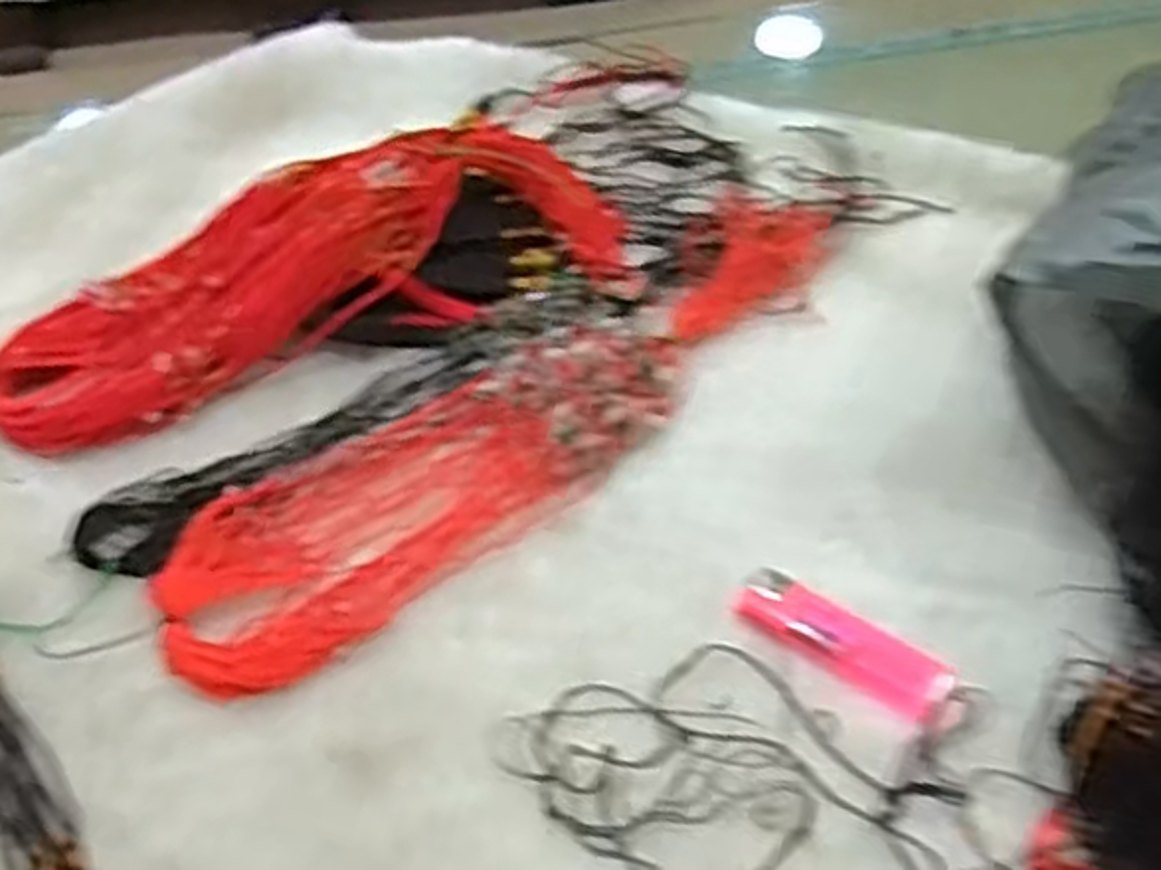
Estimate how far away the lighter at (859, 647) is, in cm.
50.8
